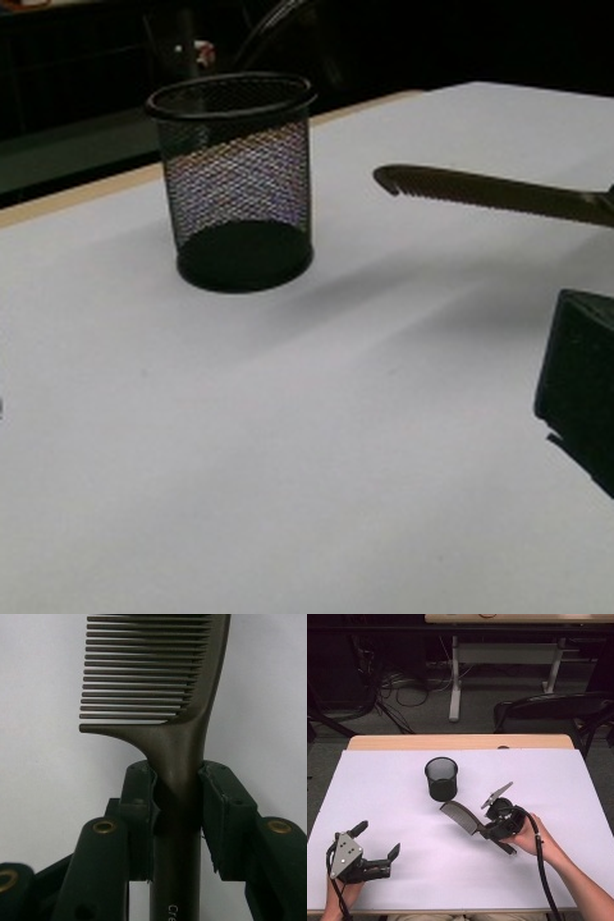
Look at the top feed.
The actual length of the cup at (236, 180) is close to 12.1 cm.
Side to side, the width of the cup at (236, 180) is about 7.6 cm.
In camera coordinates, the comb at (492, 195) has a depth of 24.6 cm.
